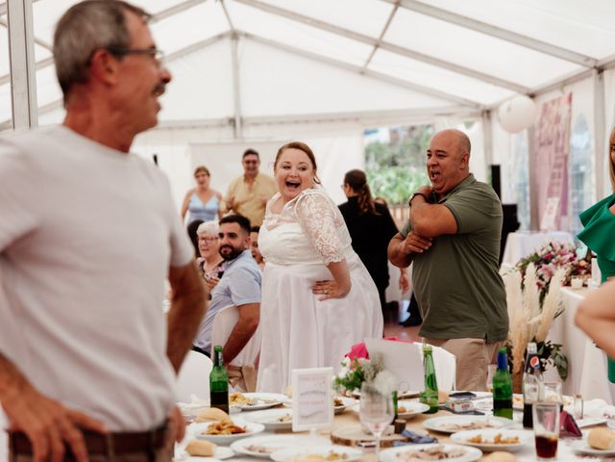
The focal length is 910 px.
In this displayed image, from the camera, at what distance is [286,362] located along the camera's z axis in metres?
4.24

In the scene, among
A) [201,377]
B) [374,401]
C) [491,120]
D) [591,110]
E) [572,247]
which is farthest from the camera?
[491,120]

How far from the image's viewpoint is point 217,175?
530 inches

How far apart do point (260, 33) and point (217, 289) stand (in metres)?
9.34

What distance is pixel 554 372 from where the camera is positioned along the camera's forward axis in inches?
211

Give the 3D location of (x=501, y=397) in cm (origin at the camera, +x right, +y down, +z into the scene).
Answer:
(58, 50, 274)

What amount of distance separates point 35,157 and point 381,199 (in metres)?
8.45

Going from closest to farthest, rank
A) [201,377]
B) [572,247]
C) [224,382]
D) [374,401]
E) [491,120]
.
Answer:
1. [374,401]
2. [224,382]
3. [201,377]
4. [572,247]
5. [491,120]

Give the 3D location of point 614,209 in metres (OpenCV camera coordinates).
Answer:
(1.15, -0.08, 3.41)

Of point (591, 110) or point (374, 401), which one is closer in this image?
point (374, 401)

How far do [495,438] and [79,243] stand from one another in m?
1.41

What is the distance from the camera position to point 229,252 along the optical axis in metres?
5.05

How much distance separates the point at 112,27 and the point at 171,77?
0.14m

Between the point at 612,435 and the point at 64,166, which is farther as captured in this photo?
the point at 612,435

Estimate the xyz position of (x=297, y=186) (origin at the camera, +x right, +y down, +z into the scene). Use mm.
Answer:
(-47, -210, 4258)

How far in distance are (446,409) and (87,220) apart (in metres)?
1.80

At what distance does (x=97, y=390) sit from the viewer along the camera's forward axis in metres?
1.40

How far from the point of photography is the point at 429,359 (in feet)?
9.60

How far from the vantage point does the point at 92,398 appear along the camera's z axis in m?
1.40

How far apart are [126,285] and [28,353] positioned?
0.18 meters

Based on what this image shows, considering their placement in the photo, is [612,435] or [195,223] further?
[195,223]

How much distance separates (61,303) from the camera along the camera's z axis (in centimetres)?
139

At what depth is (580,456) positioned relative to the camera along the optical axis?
2.29m
